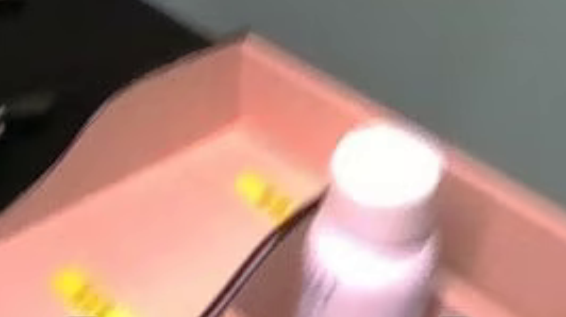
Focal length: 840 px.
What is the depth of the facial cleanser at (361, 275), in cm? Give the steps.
Actual span ≈ 4.2 cm
Edges: (304, 268), (433, 284)
Span in the image = √((433 − 304)² + (284 − 268)²) = 130 px
Distance from the camera = focal length × actual span ÷ span in the image = 840 × 4.2 ÷ 130 = 27.1 cm
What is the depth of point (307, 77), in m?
0.406
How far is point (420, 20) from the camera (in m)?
0.545
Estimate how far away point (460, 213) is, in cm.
35.7
